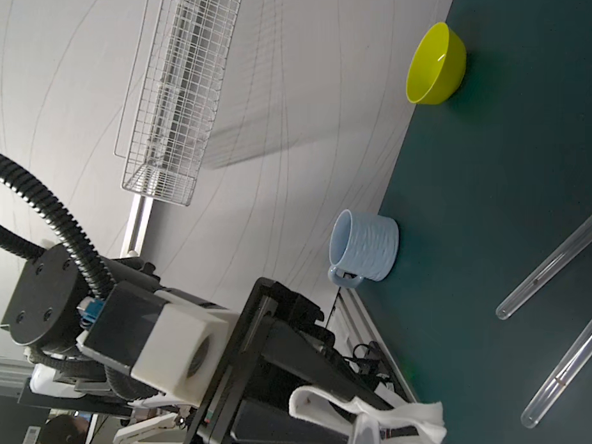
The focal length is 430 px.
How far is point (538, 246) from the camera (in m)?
0.420
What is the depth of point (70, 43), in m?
0.617
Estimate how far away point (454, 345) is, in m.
0.497
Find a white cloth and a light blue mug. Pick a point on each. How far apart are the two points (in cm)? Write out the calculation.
White cloth: pixel (311, 405), depth ≈ 21.9 cm
Light blue mug: pixel (362, 234), depth ≈ 66.5 cm
Offset in the image plane ≈ 8.7 cm
Depth offset = 66.5 - 21.9 = 44.6 cm
Straight-line distance = sqrt(offset in the image plane^2 + depth offset^2) = sqrt(8.7^2 + 44.6^2) = 45.4 cm
